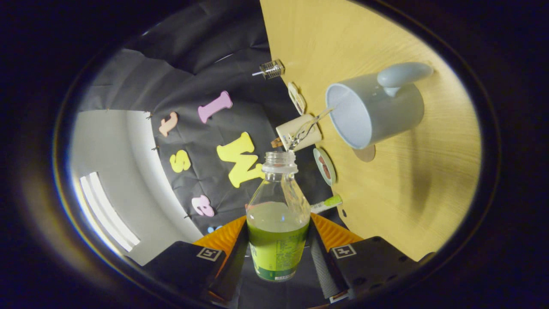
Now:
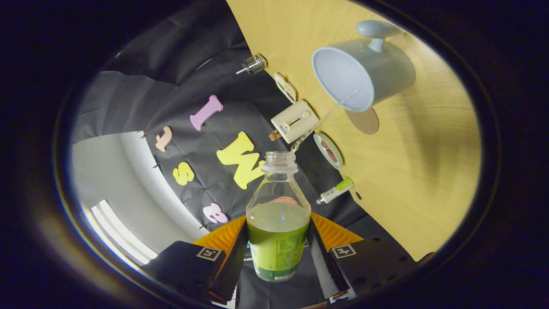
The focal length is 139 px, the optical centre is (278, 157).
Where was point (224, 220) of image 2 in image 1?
[211, 214]
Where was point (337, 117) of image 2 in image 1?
[338, 139]
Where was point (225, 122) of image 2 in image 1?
[231, 119]
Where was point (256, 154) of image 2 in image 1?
[255, 156]
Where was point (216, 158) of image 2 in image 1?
[215, 153]
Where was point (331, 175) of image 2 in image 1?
[323, 190]
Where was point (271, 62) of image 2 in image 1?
[288, 69]
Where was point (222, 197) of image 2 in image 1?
[214, 191]
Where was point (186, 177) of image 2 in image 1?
[182, 165]
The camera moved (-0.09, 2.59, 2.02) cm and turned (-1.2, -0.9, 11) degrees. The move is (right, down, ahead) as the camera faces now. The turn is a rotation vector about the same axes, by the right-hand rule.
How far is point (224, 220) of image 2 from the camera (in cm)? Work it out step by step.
Same point in image 1: (211, 214)
Lens distortion: too large to triangulate
Depth ≈ 109.7 cm
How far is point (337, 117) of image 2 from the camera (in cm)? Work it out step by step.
Same point in image 1: (338, 139)
Lens distortion: too large to triangulate
Depth ≈ 43.6 cm
